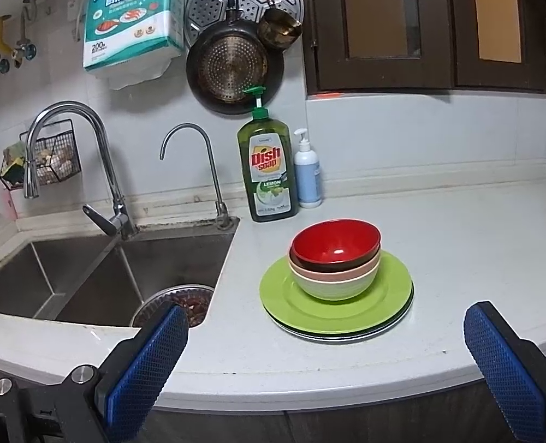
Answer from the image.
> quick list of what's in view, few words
sink, faucets, two pump bottles, stacked bowls and plates, hanging pans, cabinets
> Give me the range from the camera to the steel sink located at x=111, y=274. (Unit: inches) Just the number.
28.2
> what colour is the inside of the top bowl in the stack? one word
Red
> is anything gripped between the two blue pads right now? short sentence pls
No, there's nothing between the pads.
